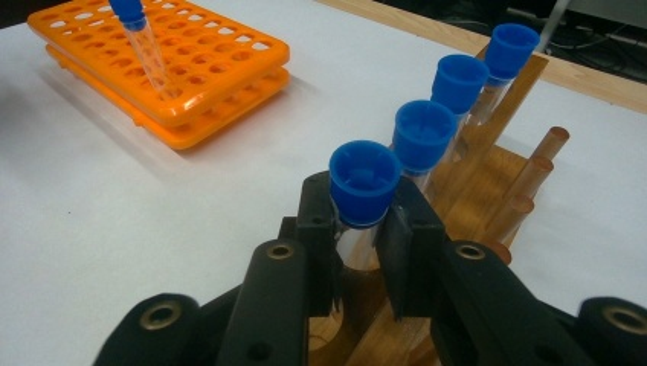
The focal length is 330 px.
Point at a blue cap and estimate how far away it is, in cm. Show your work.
Pixel: (365, 163)
Edges: (365, 141), (365, 226)
Span in pixels = 226 - 141 = 85 px
Physical span ≈ 2.2 cm
Distance = focal length × physical span / span in pixels = 330 × 2.2 / 85 = 8.5 cm
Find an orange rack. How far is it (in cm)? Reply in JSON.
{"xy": [225, 58], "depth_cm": 26.3}
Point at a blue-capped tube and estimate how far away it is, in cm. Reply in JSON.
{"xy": [142, 38], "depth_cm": 19.6}
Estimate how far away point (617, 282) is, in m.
0.190
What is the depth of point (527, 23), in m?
1.734
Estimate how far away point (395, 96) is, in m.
0.308
